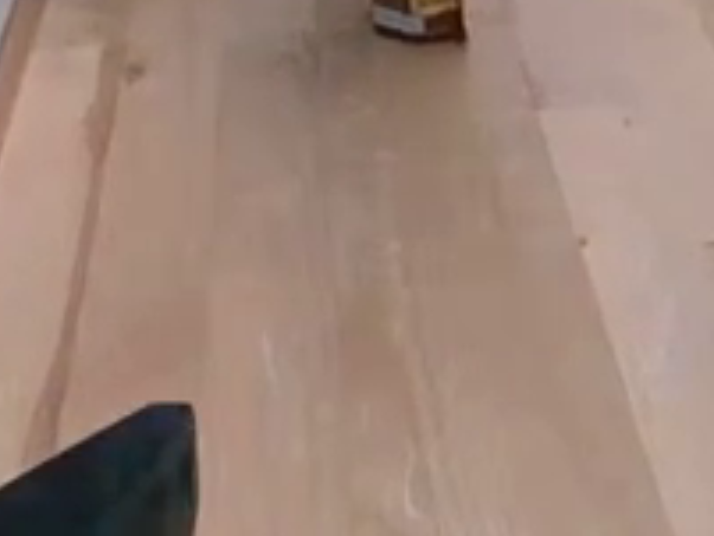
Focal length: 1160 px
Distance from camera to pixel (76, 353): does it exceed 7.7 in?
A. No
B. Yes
B
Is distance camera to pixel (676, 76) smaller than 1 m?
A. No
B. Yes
B
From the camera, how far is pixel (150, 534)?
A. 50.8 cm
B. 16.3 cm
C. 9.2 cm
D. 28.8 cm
C
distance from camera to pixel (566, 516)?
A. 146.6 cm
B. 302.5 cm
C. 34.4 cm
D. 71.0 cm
C
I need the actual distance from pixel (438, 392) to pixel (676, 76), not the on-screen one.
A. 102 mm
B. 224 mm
B
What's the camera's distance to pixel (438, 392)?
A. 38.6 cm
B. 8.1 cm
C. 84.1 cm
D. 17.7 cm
A
